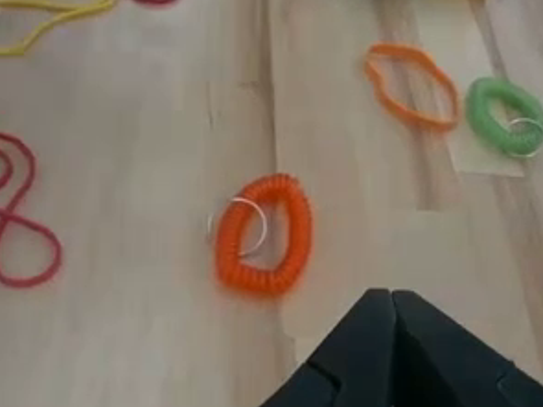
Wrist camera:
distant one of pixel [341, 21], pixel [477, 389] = pixel [341, 21]
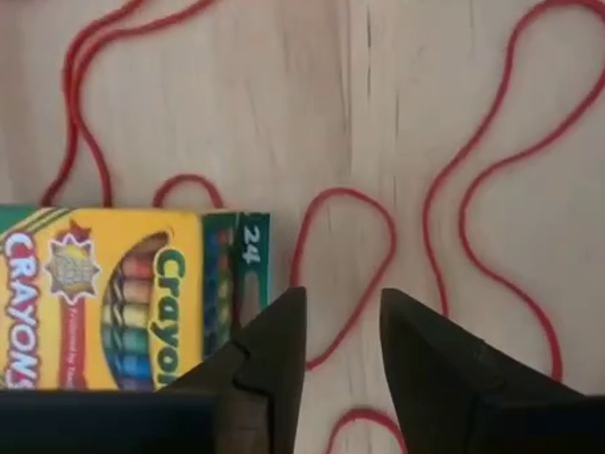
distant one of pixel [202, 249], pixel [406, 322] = pixel [202, 249]
